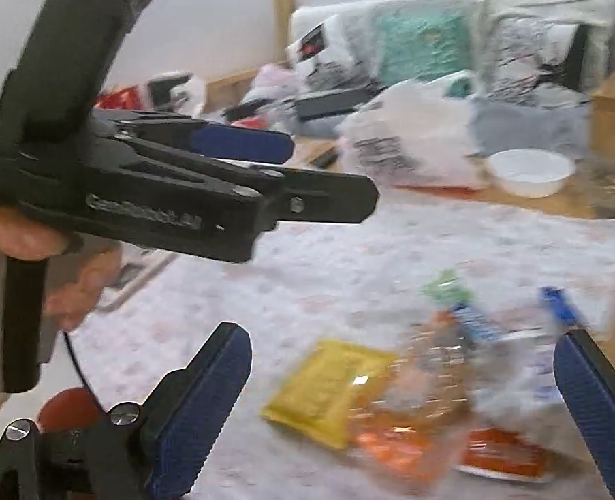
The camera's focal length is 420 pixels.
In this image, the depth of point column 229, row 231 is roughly 12 centimetres.
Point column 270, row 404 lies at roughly 34 centimetres from the camera.
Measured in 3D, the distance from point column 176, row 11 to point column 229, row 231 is 228 centimetres.
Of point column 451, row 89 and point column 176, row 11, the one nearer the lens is point column 451, row 89.
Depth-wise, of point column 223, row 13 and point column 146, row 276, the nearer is point column 146, row 276.
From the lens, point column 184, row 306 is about 50 centimetres away.
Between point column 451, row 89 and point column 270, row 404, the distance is 51 centimetres.
